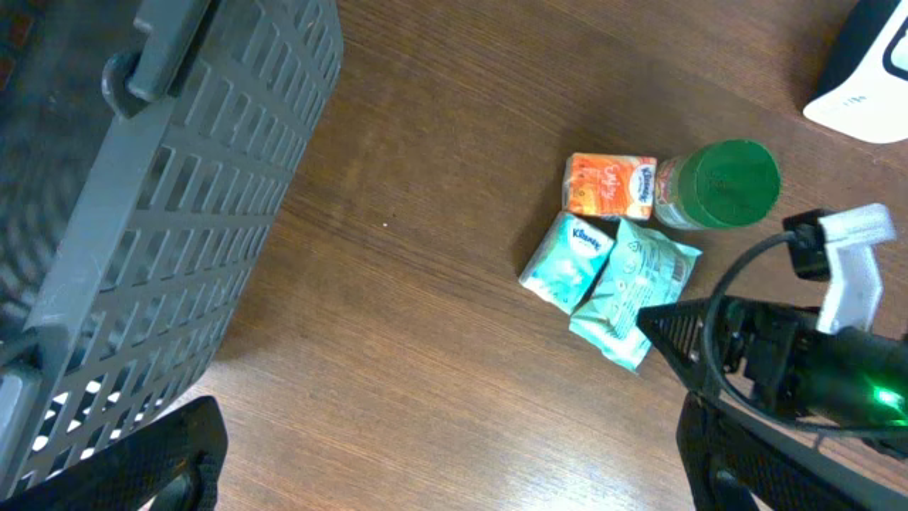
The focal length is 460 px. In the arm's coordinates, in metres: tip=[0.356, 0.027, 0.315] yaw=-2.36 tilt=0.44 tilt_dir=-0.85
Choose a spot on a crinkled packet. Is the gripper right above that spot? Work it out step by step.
Crinkled packet: at (647, 271)
Going straight down, the gripper lands at: (443, 289)
Gap right in the picture ~ 0.168 m
Gap up in the picture ~ 0.019 m
Picture right, in the arm's axes = (cos(yaw), sin(yaw)) = (cos(-2.36), sin(-2.36)) = (-0.710, -0.704)
Picture up, in the arm's axes = (-sin(yaw), cos(yaw)) = (0.704, -0.710)
Move = gap right * picture right + gap up * picture up = 0.168 * (-0.710, -0.704) + 0.019 * (0.704, -0.710) = (-0.106, -0.132) m
Goal = tip + move = (0.356, 0.027) + (-0.106, -0.132) = (0.250, -0.105) m
Length of the move = sqrt((-0.106)**2 + (-0.132)**2) = 0.169 m
Lined up (within 0.02 m)? 0.169 >= 0.02, so no
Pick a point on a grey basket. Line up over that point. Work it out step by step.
Grey basket: at (128, 312)
Going straight down, the gripper lands at: (443, 289)
Gap right in the picture ~ -0.146 m
Gap up in the picture ~ 0.005 m, after correcting for the viewing angle (in raw pixels, the point is below the landing spot)
Picture right, in the arm's axes = (cos(yaw), sin(yaw)) = (cos(-2.36), sin(-2.36)) = (-0.710, -0.704)
Picture up, in the arm's axes = (-sin(yaw), cos(yaw)) = (0.704, -0.710)
Move = gap right * picture right + gap up * picture up = -0.146 * (-0.710, -0.704) + 0.005 * (0.704, -0.710) = (0.107, 0.099) m
Goal = tip + move = (0.356, 0.027) + (0.107, 0.099) = (0.463, 0.126) m
Length of the move = sqrt(0.107**2 + 0.099**2) = 0.146 m
Lined up before the move (within 0.02 m)? 0.146 >= 0.02, so no
